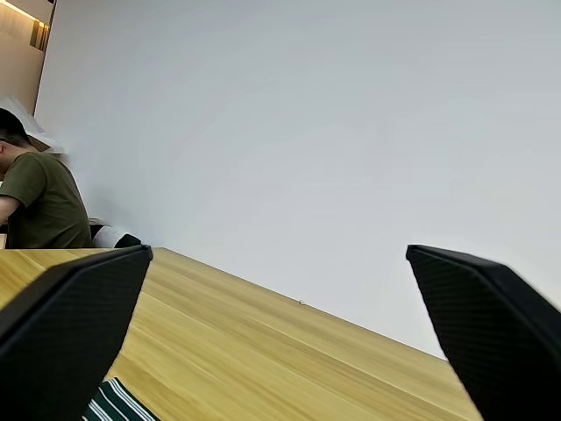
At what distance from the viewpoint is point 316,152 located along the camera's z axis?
0.810 m

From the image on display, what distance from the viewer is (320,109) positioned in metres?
0.803

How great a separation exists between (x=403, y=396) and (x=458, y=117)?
62.4 cm

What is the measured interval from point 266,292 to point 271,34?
0.847 meters

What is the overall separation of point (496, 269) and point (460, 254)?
0.012 m

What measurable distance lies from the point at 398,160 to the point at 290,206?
1.102 feet

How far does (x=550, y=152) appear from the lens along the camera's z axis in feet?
1.851

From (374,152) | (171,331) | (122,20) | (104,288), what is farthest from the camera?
(122,20)

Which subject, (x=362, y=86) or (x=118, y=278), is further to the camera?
(x=362, y=86)

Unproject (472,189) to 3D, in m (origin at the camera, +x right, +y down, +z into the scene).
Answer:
(0.452, -0.090, 0.628)

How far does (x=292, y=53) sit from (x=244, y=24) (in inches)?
9.30

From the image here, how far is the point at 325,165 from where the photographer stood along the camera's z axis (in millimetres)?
797

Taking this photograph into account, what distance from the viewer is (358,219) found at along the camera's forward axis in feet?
2.469

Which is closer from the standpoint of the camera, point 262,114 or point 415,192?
point 415,192

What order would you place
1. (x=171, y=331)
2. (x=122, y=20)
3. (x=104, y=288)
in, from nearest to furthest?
1. (x=104, y=288)
2. (x=171, y=331)
3. (x=122, y=20)

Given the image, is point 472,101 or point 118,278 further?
point 472,101

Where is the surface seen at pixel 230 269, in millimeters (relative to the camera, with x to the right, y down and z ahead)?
(-186, 158, 984)

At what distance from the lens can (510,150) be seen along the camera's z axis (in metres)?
0.594

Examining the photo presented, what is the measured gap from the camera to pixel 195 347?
1.667 ft

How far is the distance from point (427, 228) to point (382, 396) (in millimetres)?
405

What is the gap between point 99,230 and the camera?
1.290 m

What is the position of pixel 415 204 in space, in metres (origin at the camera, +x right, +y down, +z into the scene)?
(0.349, -0.057, 0.685)

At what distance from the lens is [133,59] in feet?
3.912
